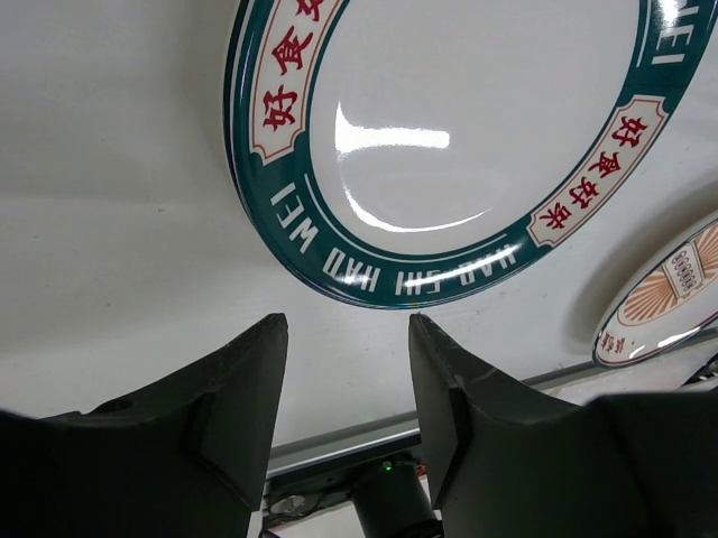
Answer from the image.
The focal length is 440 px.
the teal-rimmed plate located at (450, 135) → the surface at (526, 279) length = 14.8 centimetres.
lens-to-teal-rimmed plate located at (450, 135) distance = 17.2 centimetres.
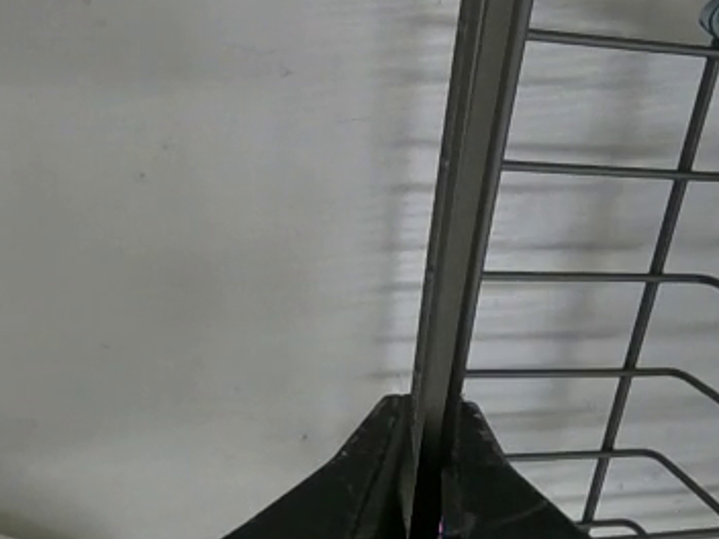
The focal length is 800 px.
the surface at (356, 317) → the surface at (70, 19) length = 10.0 centimetres.
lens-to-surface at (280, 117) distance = 19.7 centimetres.
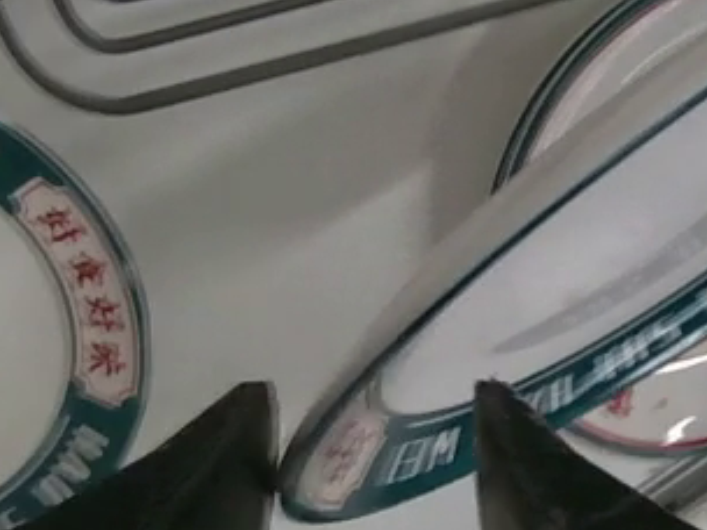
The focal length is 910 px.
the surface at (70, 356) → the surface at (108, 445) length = 3.2 centimetres.
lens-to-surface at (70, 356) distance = 29.8 centimetres.
